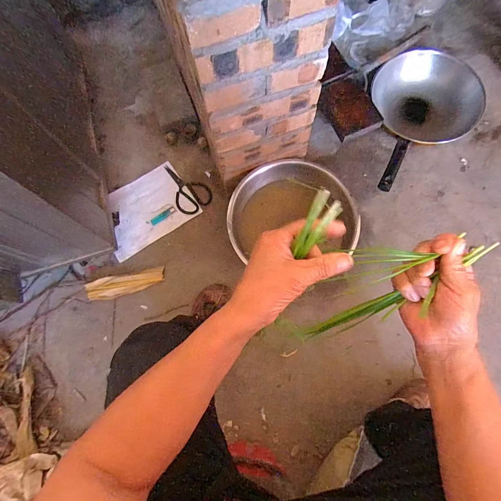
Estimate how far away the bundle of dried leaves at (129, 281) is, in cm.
78.3
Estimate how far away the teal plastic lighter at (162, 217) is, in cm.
85.0
